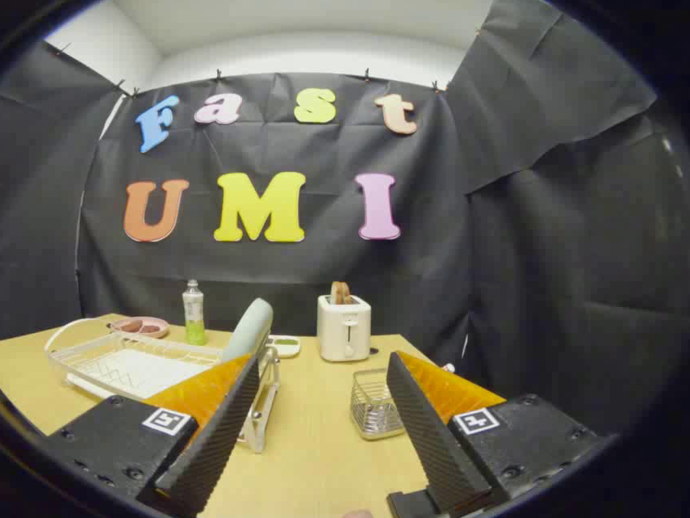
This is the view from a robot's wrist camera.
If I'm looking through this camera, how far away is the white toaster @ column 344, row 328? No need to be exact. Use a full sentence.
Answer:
Seen from the camera, the white toaster @ column 344, row 328 lies at a depth of 0.61 meters.
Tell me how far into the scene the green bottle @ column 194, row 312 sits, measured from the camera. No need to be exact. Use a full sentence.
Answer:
The green bottle @ column 194, row 312 appears at a camera distance of 0.63 meters.
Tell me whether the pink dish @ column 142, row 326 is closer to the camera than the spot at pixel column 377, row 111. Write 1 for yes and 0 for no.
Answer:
1
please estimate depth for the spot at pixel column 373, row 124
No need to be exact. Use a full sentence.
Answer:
Relative to the camera, the spot at pixel column 373, row 124 sits at a depth of 0.96 meters.
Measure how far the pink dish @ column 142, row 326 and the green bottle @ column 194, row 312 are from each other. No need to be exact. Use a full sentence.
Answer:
The vector from the pink dish @ column 142, row 326 to the green bottle @ column 194, row 312 has a length of 0.28 meters.
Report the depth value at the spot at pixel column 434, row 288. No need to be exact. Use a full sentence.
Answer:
The distance from the camera to the spot at pixel column 434, row 288 comes out to 0.97 meters.
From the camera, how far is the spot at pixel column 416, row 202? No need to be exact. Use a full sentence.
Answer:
The spot at pixel column 416, row 202 has a depth from the camera of 0.99 meters.
